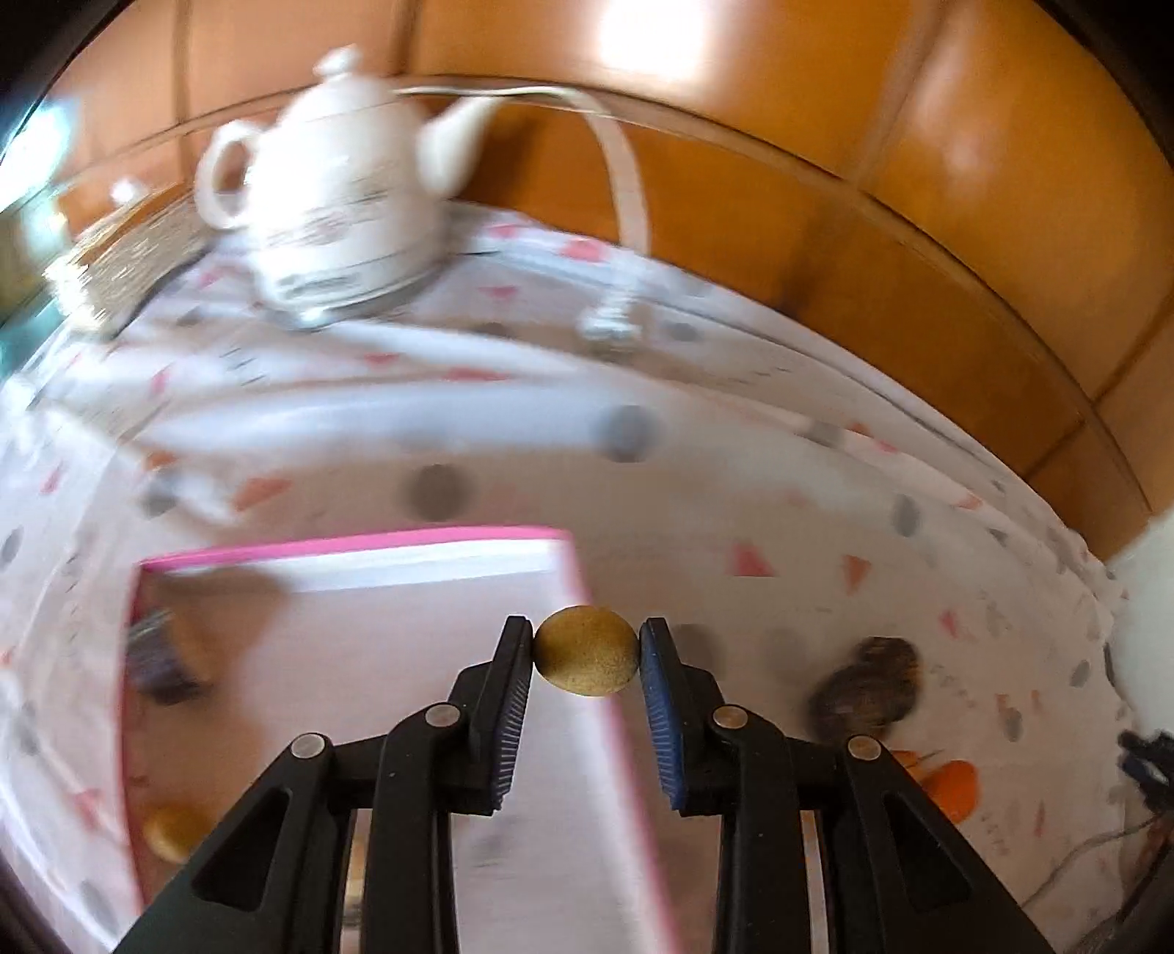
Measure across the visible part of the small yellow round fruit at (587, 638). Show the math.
Physical size ≈ 2.5 cm
Endpoints: (581, 696), (591, 605)
Size in pixels = √((591 − 581)² + (696 − 605)²) = 92 px
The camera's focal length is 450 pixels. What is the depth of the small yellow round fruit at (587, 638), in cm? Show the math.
Distance from the camera = focal length × physical size / size in pixels = 450 × 2.5 / 92 = 12.2 cm
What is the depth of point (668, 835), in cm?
13.8
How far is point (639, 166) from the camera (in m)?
0.269
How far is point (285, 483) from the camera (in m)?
0.187
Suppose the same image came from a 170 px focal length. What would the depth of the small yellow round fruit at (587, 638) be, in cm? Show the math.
Distance from the camera = focal length × physical size / size in pixels = 170 × 2.5 / 92 = 4.6 cm
